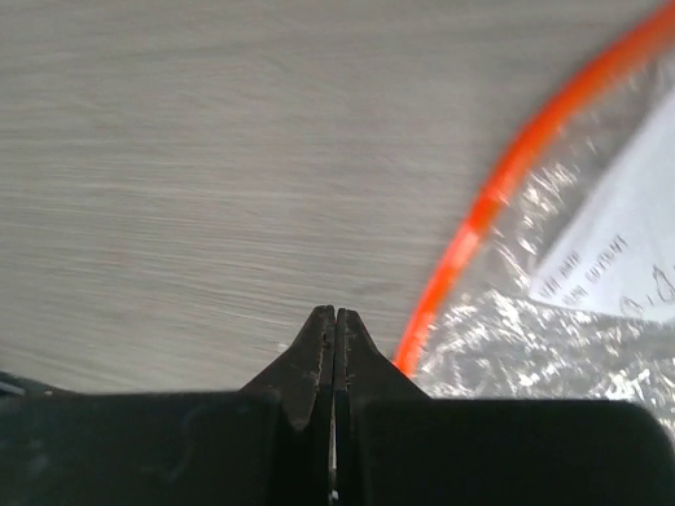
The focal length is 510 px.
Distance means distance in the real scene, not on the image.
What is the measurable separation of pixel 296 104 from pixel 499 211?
0.119 m

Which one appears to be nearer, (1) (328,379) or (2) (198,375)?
(1) (328,379)

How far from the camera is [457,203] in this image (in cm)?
25.2

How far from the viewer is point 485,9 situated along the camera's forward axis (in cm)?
21.7

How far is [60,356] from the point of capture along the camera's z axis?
0.447 meters

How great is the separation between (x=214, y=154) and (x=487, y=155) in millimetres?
157

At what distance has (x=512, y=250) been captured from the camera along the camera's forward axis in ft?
0.820

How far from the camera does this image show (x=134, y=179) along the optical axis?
0.335m

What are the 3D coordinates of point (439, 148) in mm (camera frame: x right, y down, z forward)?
(50, -51, 246)

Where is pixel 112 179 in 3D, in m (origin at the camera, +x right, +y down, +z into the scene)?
(-0.151, -0.049, 0.342)

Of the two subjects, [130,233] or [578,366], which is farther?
[130,233]

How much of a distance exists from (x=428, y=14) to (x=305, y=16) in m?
0.062

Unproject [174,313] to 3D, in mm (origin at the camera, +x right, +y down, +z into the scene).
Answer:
(-118, 44, 367)

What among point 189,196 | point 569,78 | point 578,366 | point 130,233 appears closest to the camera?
point 569,78

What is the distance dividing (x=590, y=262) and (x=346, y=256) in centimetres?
12.7

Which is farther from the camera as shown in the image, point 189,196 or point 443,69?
point 189,196

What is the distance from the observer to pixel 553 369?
26.3 centimetres

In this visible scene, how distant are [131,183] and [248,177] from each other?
9.2 centimetres

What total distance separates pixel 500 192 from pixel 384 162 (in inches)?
2.36

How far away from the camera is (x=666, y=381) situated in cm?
24.0

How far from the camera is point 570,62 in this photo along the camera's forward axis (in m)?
0.211

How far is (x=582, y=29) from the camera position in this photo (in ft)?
0.671

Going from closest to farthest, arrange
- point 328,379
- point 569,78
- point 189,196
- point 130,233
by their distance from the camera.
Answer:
point 328,379 → point 569,78 → point 189,196 → point 130,233
